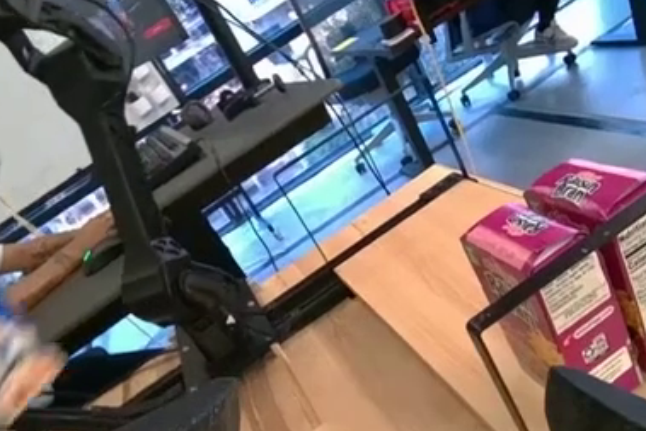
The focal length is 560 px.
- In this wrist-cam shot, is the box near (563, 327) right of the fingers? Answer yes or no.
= yes
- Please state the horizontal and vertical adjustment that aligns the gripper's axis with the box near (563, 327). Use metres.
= 0.110 right / 0.065 down
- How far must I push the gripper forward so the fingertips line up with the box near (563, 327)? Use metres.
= 0.176
